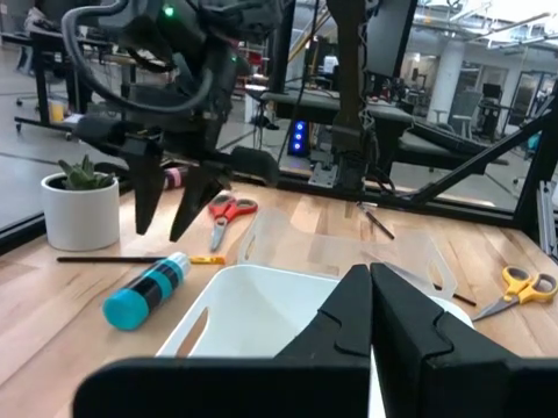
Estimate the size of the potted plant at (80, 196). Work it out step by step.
Actual span ≈ 10.0 cm
Opposite edges: (80, 163), (80, 250)
Span in pixels = 250 - 163 = 87 px
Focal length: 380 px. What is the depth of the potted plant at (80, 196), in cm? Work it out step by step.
Depth = focal length * actual span / span in pixels = 380 * 10.0 / 87 = 43.7 cm
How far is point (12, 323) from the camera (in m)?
0.31
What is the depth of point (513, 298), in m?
0.48
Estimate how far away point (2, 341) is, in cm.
29.3
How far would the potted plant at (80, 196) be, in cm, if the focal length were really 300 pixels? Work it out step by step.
Depth = focal length * actual span / span in pixels = 300 * 10.0 / 87 = 34.5 cm
